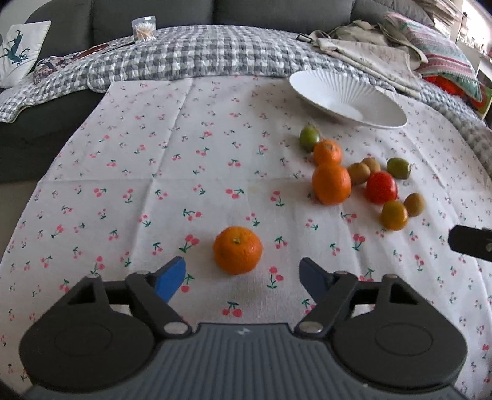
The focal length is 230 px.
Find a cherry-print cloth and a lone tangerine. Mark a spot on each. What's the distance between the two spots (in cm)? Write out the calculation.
Cherry-print cloth: pixel (153, 160), depth ≈ 25.0 cm
Lone tangerine: pixel (237, 250), depth ≈ 15.7 cm
Offset in the image plane ≈ 13.1 cm
Depth offset = 25.0 - 15.7 = 9.3 cm
Total distance = sqrt(offset in the image plane^2 + depth offset^2) = sqrt(13.1^2 + 9.3^2) = 16.1 cm
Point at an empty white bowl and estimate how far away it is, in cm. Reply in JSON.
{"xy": [347, 97], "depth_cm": 36.8}
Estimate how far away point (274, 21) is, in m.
0.677
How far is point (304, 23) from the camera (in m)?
0.670
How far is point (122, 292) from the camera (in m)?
0.083
